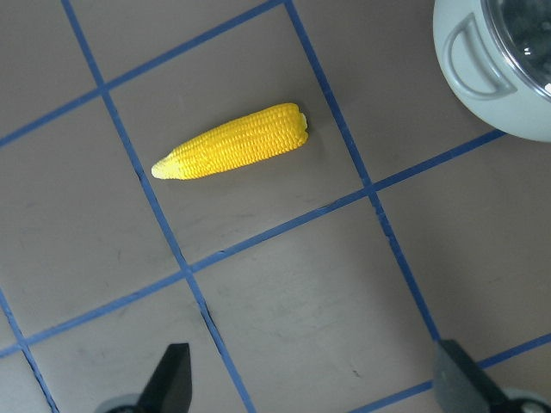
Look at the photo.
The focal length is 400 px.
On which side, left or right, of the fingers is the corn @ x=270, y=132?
Left.
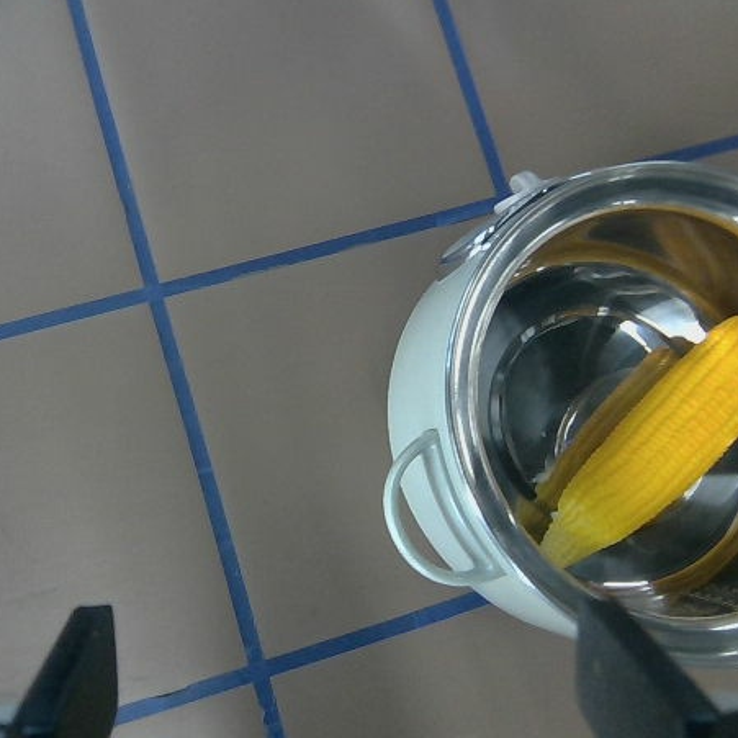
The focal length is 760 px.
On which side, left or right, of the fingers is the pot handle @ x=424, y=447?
Right.
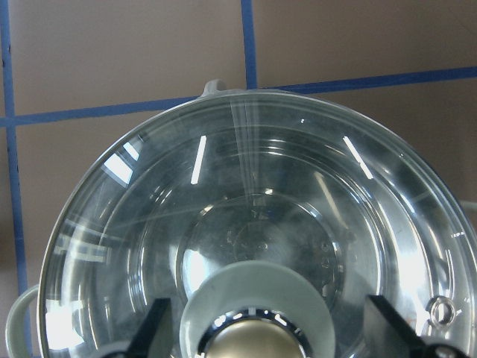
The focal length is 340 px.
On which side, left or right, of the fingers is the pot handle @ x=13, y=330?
Left.
